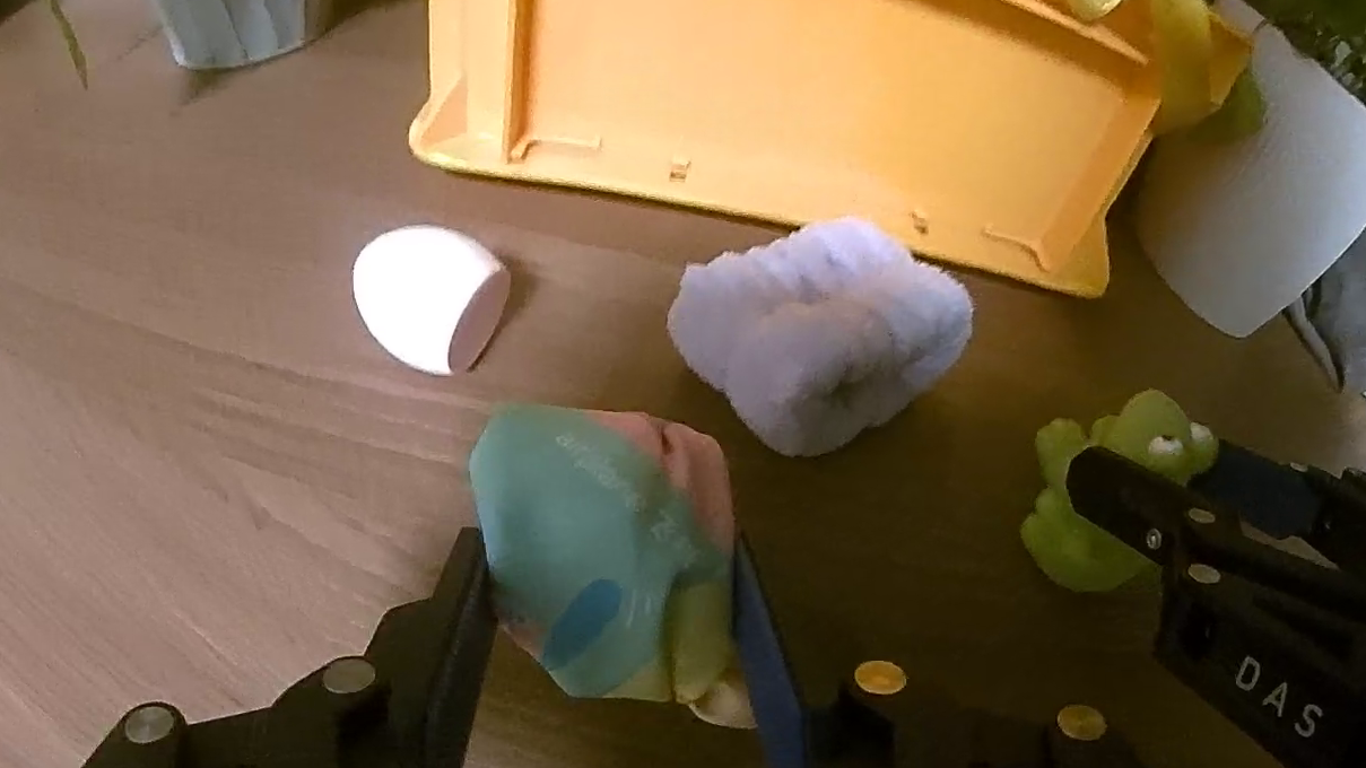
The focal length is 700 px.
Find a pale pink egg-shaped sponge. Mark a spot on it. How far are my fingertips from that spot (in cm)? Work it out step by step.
Where the fingertips would meet: at (612, 552), depth ≈ 13.1 cm
Pale pink egg-shaped sponge: at (431, 299), depth ≈ 16.7 cm
Forward = object depth - fingertip depth = 16.7 - 13.1 = 3.6 cm
Right of the fingertips ≈ -4.5 cm
Down from the fingertips ≈ -5.2 cm
Total distance = √(forward² + right² + down²) = √(3.6² + (-4.5)² + (-5.2)²) = 7.8 cm
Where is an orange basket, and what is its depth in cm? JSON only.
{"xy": [792, 45], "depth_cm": 19.7}
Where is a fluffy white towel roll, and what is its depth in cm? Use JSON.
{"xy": [820, 339], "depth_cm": 15.9}
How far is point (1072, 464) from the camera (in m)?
0.152
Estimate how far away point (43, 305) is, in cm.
18.8
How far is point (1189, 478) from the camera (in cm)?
14.2
